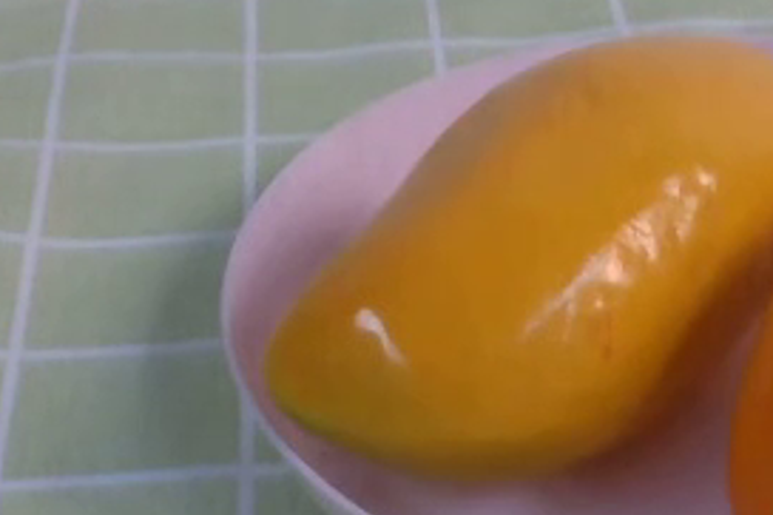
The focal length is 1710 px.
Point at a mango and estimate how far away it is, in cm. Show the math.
Pixel: (589, 237)
Endpoints: (436, 145), (697, 382)
Size in the image = sqrt((697 - 436)^2 + (382 - 145)^2) = 353 px
Actual size ≈ 6.2 cm
Depth = focal length * actual size / size in the image = 1710 * 6.2 / 353 = 30.0 cm
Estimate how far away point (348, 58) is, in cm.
42.4
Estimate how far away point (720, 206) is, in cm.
28.8
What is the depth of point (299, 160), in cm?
35.2
